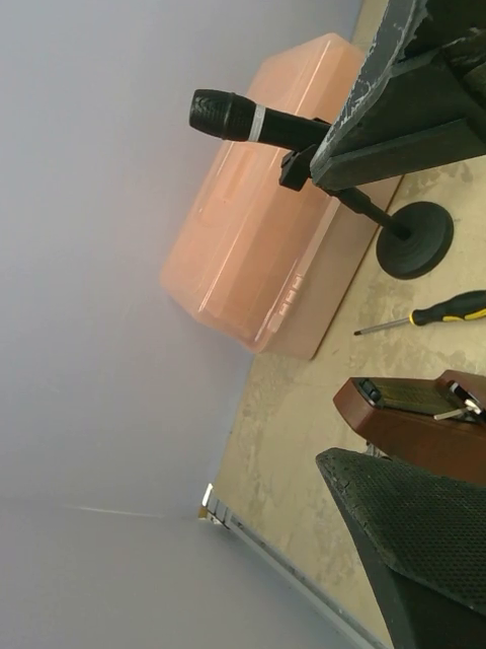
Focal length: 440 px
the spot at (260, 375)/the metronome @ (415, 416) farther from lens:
The spot at (260, 375).
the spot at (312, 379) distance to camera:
65 cm.
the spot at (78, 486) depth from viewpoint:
67 cm.
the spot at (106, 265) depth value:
66 cm.
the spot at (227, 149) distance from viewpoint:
65 cm.
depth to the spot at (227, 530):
74 cm.
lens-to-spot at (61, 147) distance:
62 cm.
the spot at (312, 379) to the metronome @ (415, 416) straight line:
32 cm.
